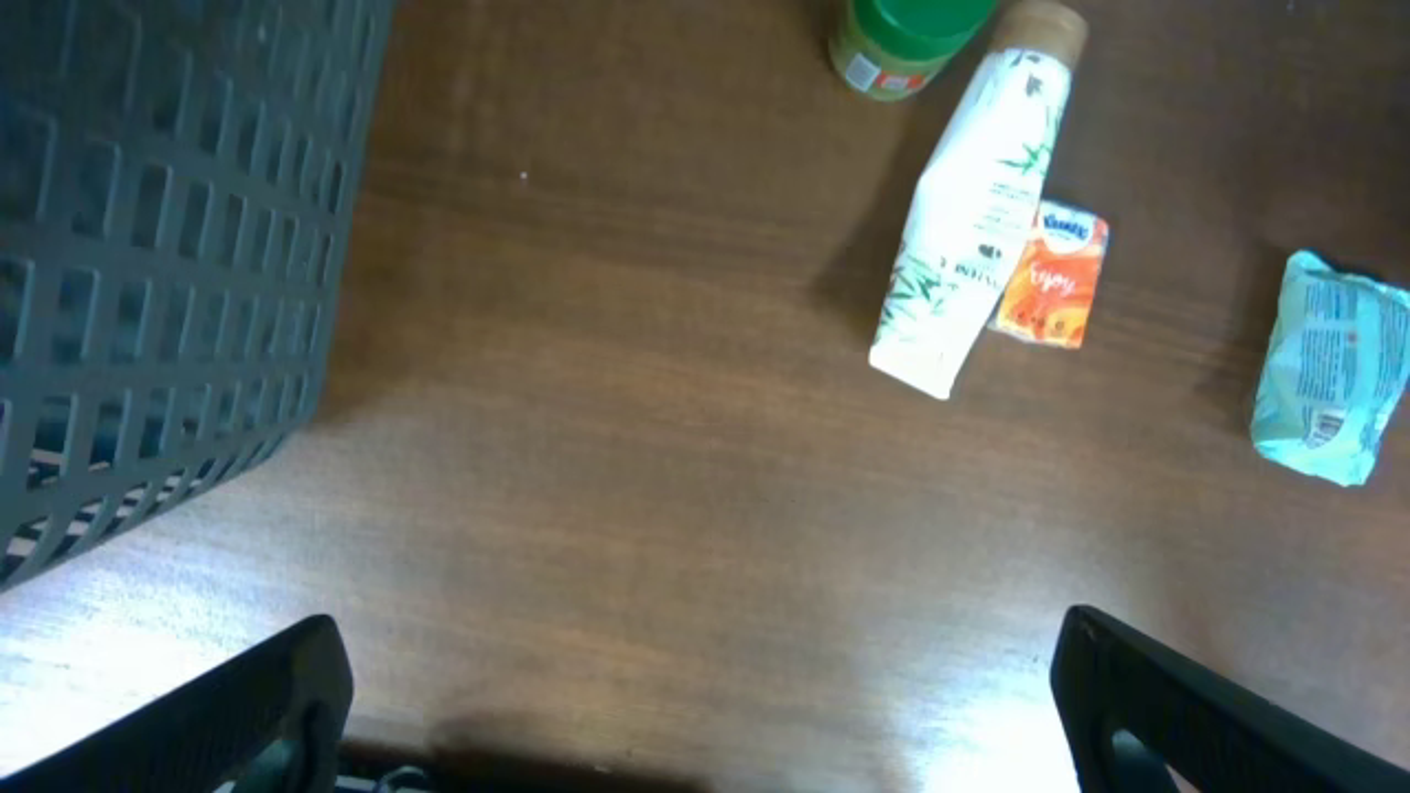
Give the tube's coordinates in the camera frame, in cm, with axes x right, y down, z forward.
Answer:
(15.0, -12.2, 38.6)
